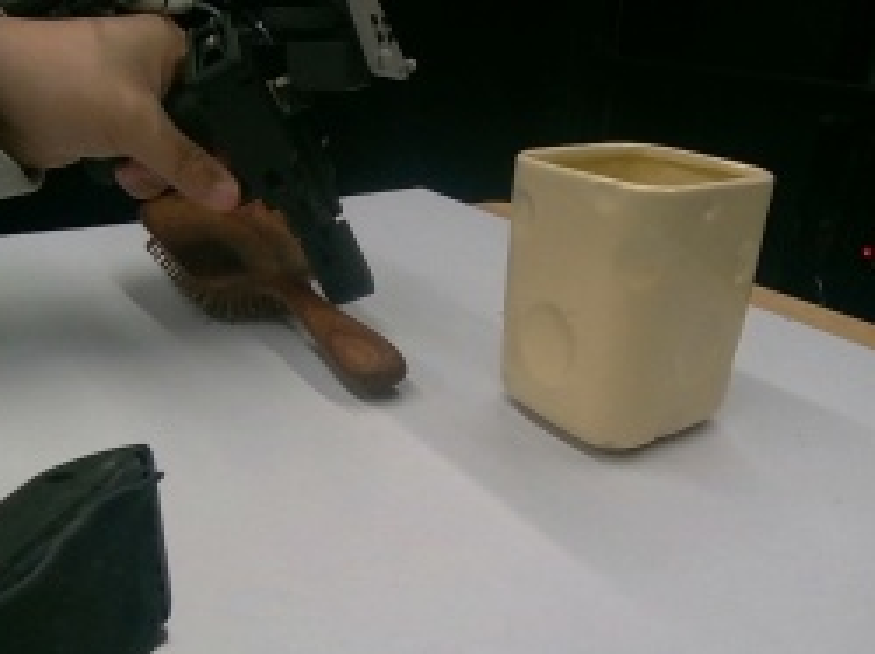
- In this wrist-camera image, is the cream-coloured square cup closer to the camera than the hairbrush or farther from it?
= closer
- Holding the camera still, in which sideways direction must the hairbrush be moved to be centred in the image?
= right
- Where the cream-coloured square cup is the reference, is the hairbrush right or left of it in the photo?
= left
- So the gripper opens to 40 millimeters. Is the cream-coloured square cup too wide for it?
= Yes
